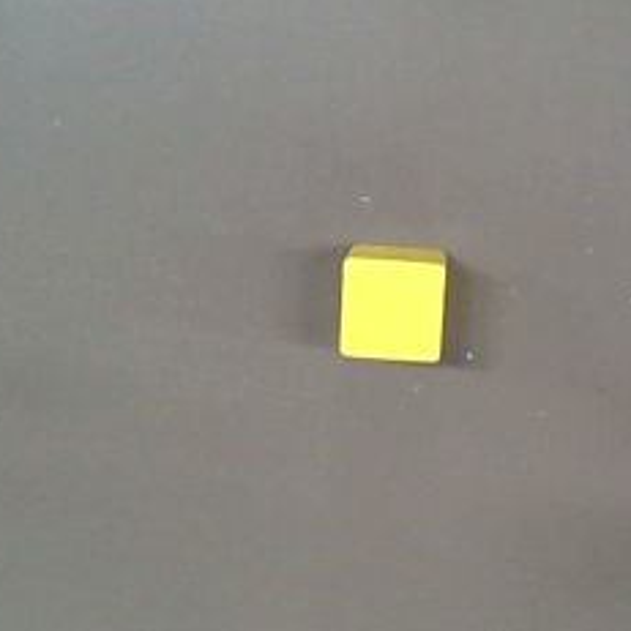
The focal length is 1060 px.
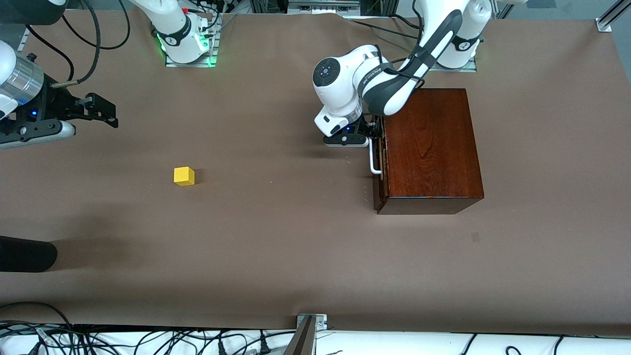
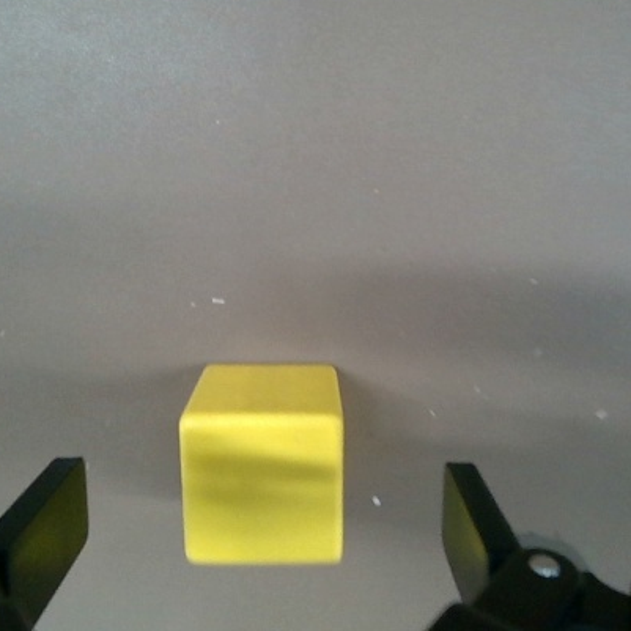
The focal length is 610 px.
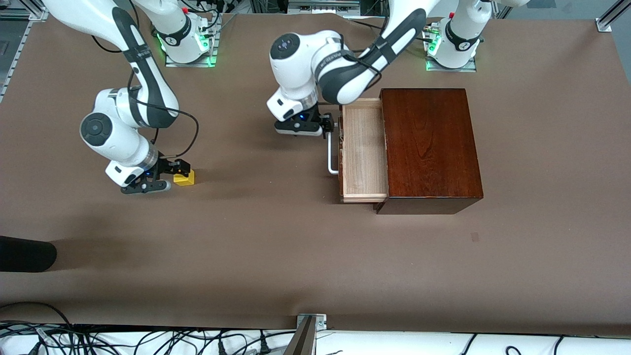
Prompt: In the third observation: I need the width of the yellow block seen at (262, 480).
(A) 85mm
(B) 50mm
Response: B

